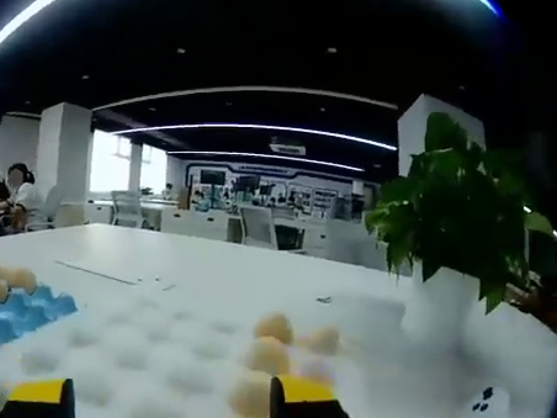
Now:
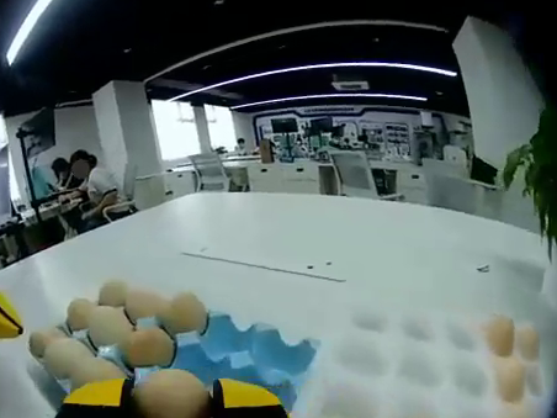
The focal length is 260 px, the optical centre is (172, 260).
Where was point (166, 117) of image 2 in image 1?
[104, 150]
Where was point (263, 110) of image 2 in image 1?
[198, 159]
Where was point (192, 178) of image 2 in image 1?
[110, 212]
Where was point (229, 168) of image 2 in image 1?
[147, 209]
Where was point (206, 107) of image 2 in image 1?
[144, 147]
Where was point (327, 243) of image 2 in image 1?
[170, 268]
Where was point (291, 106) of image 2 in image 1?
[226, 160]
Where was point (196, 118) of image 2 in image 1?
[132, 156]
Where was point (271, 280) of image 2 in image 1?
[105, 283]
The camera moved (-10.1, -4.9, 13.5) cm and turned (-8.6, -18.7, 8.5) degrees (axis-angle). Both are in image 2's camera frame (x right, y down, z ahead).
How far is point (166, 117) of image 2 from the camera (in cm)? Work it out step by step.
In image 1: (104, 150)
Lens distortion: too large to triangulate
Estimated depth: about 488.9 cm
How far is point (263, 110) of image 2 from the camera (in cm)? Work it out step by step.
In image 1: (198, 159)
Lens distortion: too large to triangulate
Estimated depth: about 541.7 cm
